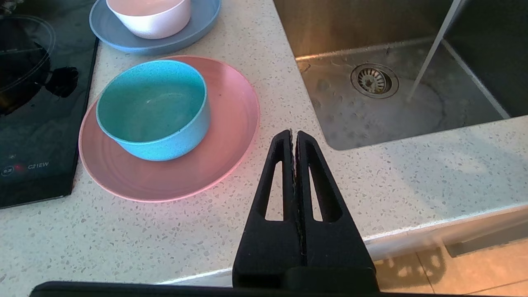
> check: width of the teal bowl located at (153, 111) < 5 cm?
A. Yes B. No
B
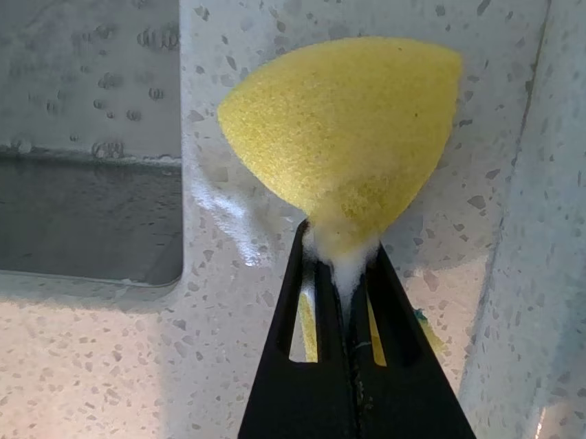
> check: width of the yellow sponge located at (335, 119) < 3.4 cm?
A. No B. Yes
A
